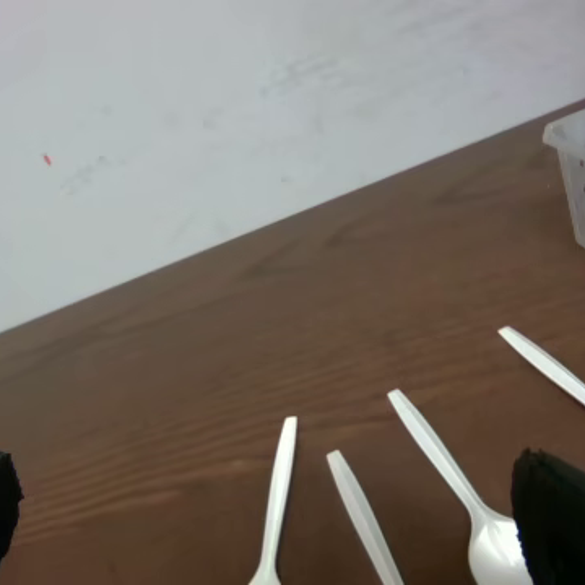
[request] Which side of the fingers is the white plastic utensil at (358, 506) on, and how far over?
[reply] 0.052 meters right
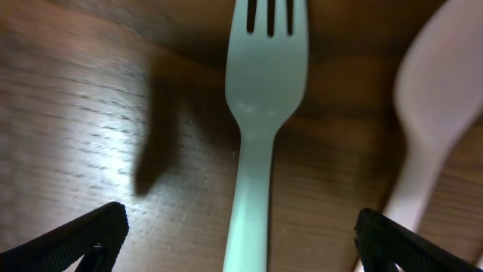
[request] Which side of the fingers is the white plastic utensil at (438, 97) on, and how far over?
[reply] 0.078 meters right
